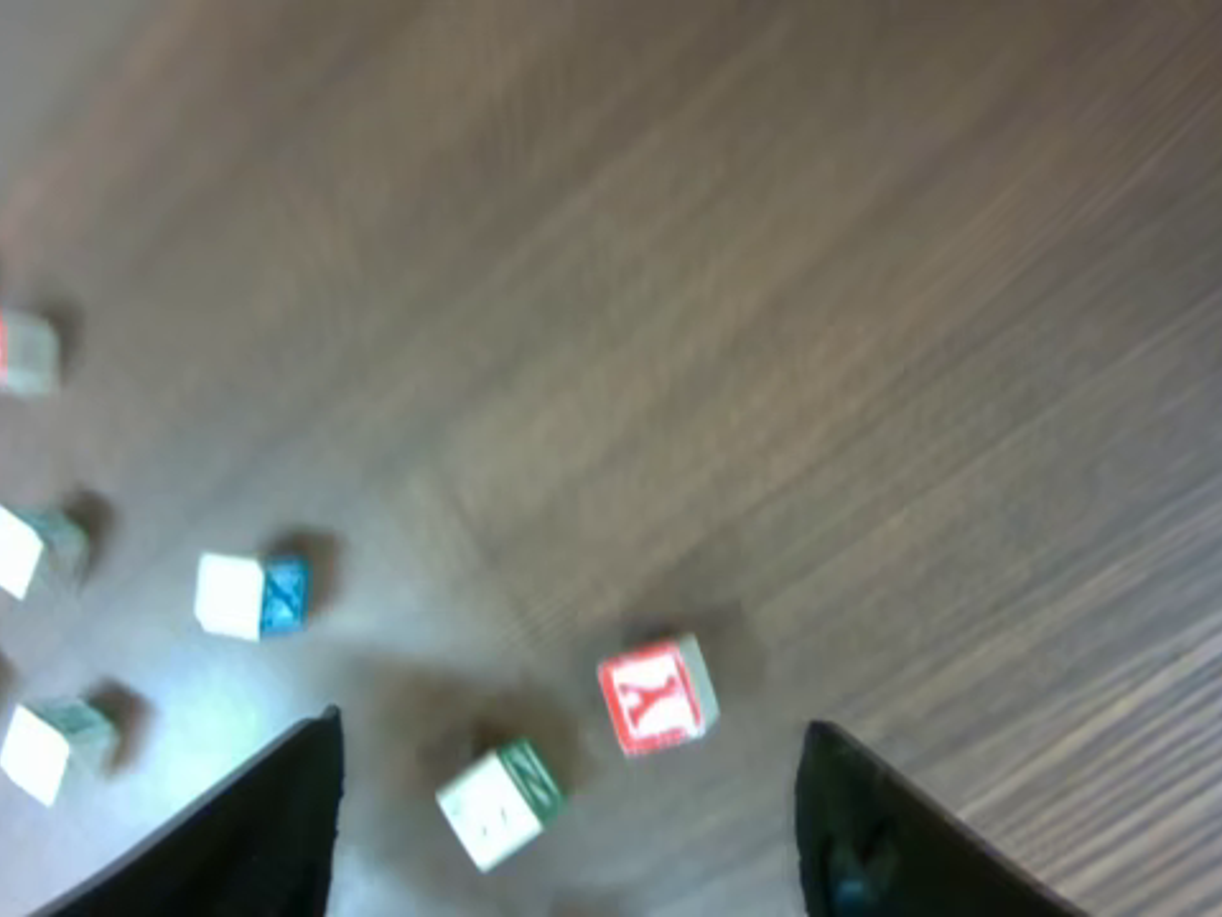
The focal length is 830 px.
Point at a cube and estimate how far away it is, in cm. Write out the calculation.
Pixel: (502, 801)
Edge pixels: (457, 834), (549, 770)
Apparent span = √((549 - 457)² + (834 - 770)²) = 112 px
Real span ≈ 4.0 cm
Distance = focal length · real span / apparent span = 830 · 4.0 / 112 = 29.6 cm
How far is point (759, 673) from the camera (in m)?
0.29
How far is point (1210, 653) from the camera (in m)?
0.25
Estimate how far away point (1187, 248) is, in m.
0.26
